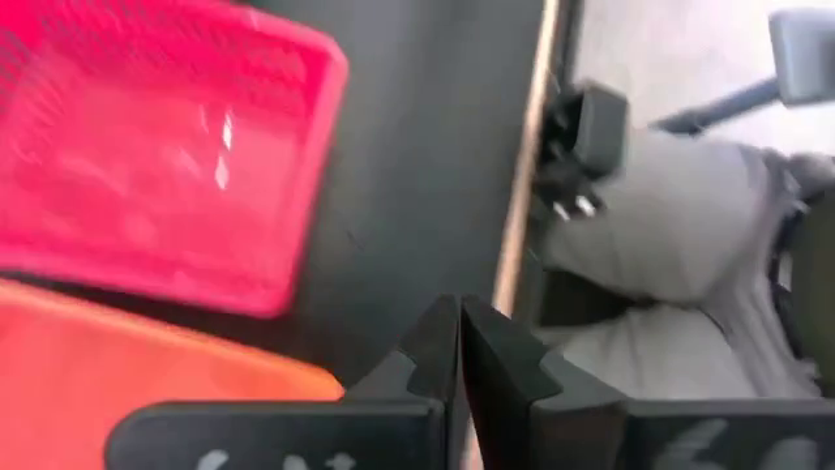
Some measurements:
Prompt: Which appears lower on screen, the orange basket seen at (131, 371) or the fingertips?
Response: The orange basket seen at (131, 371).

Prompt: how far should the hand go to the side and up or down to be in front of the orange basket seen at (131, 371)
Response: Left: 0.147 m, down: 0.070 m.

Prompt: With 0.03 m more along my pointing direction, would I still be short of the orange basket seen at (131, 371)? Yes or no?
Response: Yes.

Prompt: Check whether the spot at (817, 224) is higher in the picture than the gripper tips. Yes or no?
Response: Yes.

